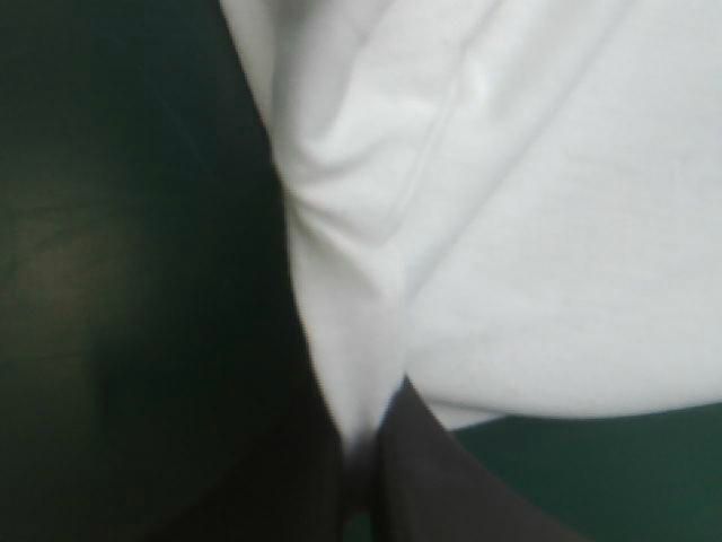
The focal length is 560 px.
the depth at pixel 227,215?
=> Roughly 11.6 centimeters
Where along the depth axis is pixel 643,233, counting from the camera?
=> Roughly 13.3 centimeters
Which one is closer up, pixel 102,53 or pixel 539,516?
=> Pixel 539,516
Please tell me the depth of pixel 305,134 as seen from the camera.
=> Roughly 11.4 centimeters
